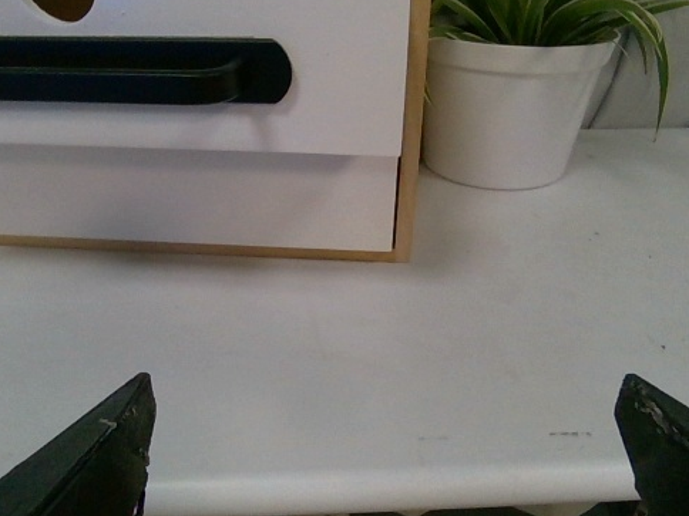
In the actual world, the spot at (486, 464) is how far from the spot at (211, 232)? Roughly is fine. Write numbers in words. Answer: Twenty-four centimetres
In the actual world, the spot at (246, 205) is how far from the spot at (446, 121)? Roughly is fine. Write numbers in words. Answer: Twenty-one centimetres
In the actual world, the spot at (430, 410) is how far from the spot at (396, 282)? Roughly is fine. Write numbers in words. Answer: Twelve centimetres
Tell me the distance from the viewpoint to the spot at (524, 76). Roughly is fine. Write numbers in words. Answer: Forty-six centimetres
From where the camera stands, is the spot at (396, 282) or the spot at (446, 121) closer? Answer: The spot at (396, 282)
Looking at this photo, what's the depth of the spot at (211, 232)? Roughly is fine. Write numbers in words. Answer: Forty-one centimetres
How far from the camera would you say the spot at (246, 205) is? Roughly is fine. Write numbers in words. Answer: Thirty-nine centimetres
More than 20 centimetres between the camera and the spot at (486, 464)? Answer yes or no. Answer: Yes
